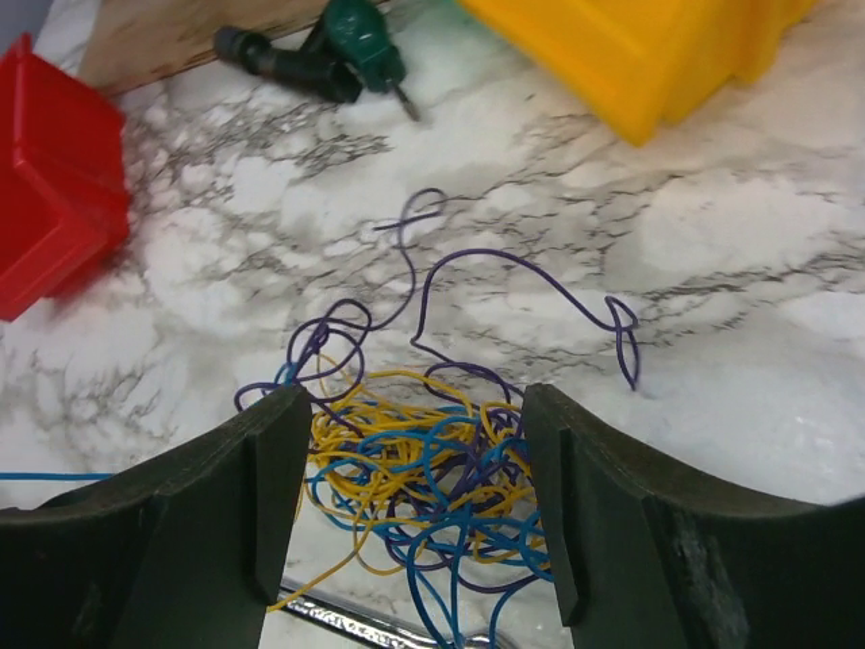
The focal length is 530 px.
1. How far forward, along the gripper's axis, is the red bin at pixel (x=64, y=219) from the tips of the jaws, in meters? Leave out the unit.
0.201
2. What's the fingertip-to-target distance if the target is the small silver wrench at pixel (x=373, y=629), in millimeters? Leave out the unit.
129
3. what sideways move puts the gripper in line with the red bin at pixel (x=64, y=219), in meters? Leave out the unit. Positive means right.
-0.240
